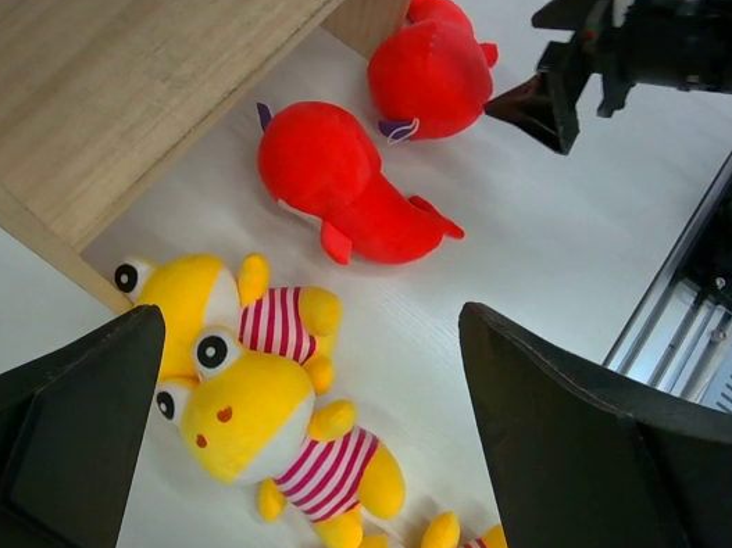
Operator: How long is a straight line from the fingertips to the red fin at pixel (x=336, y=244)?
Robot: 33.4 cm
